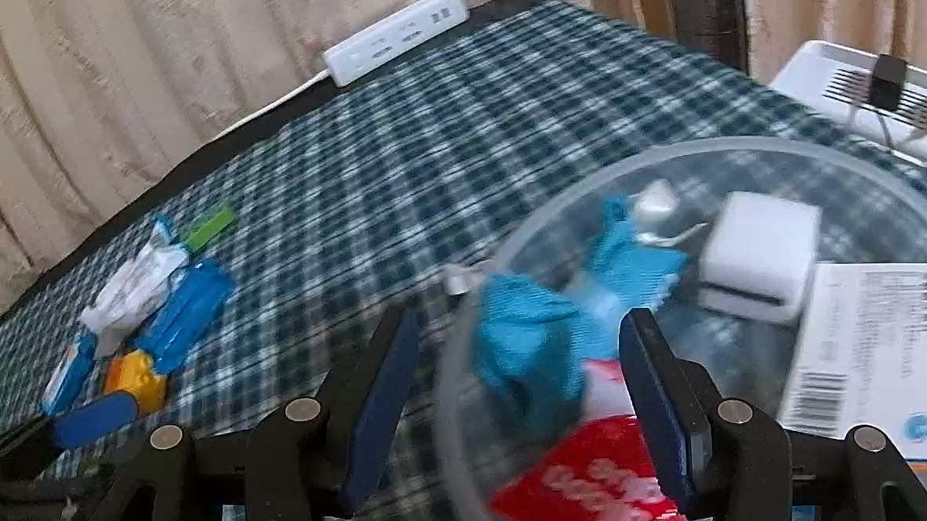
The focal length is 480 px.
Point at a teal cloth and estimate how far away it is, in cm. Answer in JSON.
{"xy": [538, 337], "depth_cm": 16.4}
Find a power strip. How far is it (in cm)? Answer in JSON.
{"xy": [438, 12], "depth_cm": 56.6}
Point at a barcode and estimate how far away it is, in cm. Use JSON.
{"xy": [821, 393], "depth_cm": 13.1}
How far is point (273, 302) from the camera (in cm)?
29.0
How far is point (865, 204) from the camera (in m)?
0.191
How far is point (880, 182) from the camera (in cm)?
17.5
